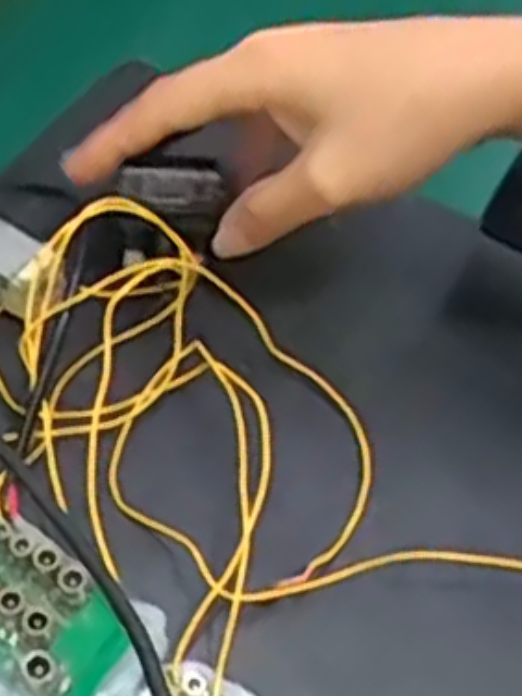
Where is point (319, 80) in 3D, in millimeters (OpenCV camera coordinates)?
(17, -79, 340)

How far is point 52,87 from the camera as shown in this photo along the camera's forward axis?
0.731m

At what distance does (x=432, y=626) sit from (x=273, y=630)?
47 mm

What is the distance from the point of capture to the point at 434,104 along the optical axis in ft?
1.102

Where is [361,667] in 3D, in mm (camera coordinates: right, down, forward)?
(29, 93, 327)

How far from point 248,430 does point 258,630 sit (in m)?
0.060

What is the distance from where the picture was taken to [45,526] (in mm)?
346

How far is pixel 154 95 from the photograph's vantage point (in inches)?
14.21

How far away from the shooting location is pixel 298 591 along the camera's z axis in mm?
334

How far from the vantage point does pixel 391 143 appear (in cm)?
33.9

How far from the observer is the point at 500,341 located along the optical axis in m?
0.410

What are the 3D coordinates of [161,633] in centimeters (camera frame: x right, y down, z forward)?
(-3.0, 8.5, 32.9)

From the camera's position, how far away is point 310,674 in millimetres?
325

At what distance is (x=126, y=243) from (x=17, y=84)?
37.8cm

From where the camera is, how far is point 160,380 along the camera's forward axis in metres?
0.373
